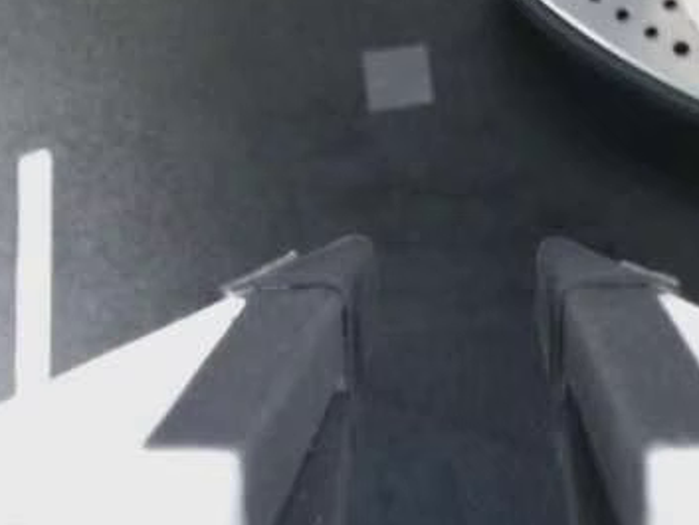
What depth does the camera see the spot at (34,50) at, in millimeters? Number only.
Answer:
387
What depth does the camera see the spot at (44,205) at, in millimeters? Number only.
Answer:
371
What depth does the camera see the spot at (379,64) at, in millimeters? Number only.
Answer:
370
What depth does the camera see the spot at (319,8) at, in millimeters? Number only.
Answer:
378
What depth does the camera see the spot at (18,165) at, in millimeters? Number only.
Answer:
376
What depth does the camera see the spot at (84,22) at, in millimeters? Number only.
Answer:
388
